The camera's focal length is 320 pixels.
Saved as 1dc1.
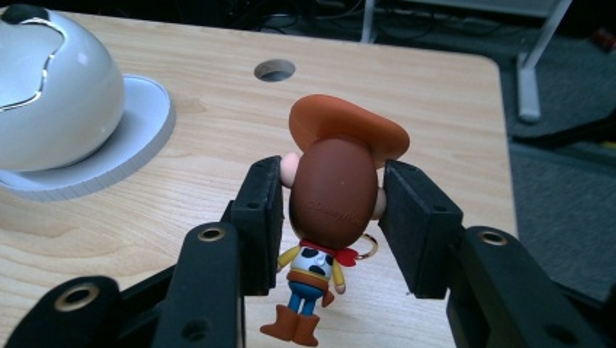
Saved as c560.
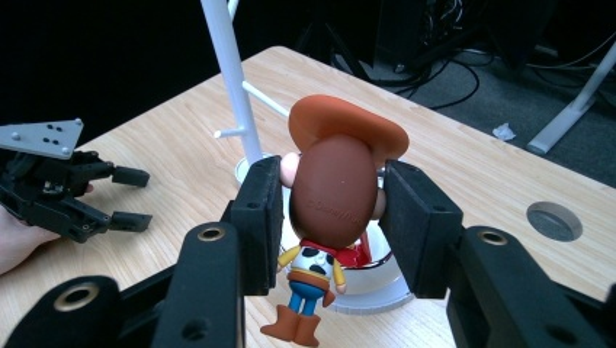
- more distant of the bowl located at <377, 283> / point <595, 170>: point <595, 170>
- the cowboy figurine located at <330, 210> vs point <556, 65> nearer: the cowboy figurine located at <330, 210>
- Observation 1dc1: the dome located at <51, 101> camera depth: 21 centimetres
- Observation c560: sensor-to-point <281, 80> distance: 56 centimetres
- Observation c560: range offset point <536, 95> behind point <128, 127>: 92 centimetres
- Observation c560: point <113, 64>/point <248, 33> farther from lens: point <248, 33>
